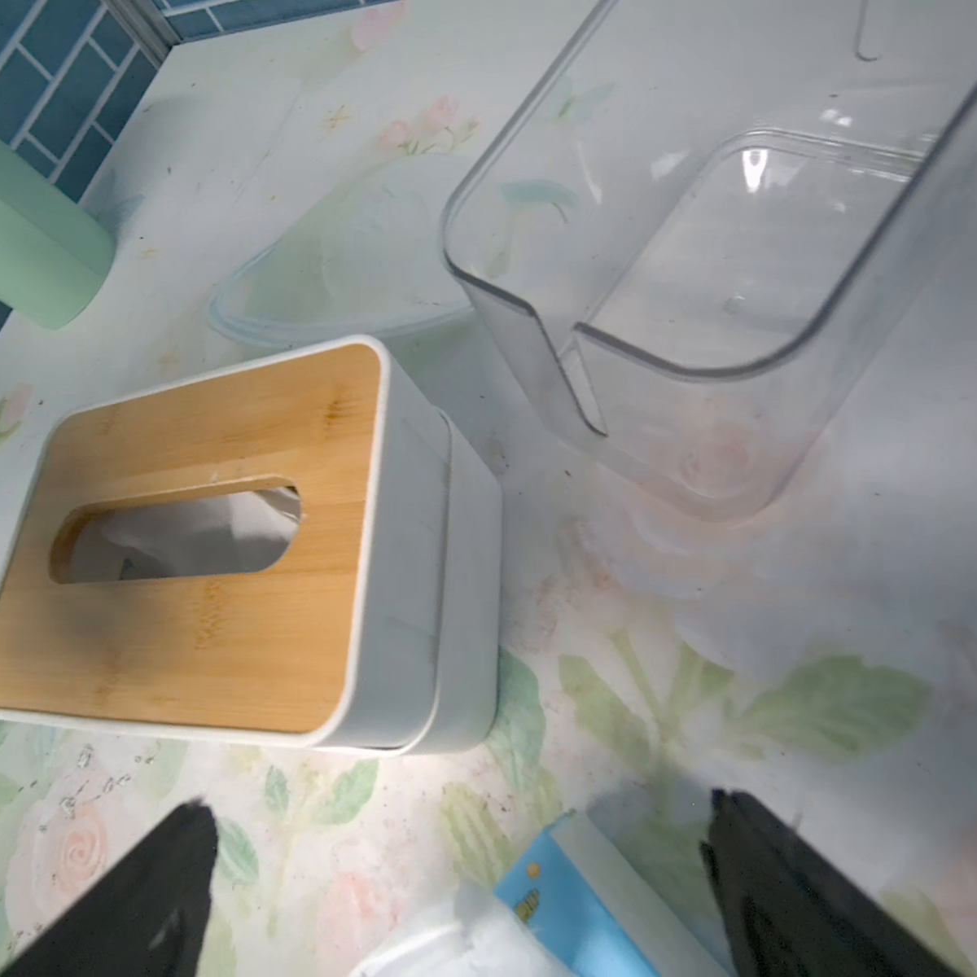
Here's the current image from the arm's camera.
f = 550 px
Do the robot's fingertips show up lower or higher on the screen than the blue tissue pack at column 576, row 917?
Higher.
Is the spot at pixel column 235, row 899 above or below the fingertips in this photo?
Below.
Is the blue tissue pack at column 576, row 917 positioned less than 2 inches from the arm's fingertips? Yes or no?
No.
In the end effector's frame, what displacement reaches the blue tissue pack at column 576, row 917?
Right 1.3 inches, then down 2.4 inches, then forward 0.7 inches.
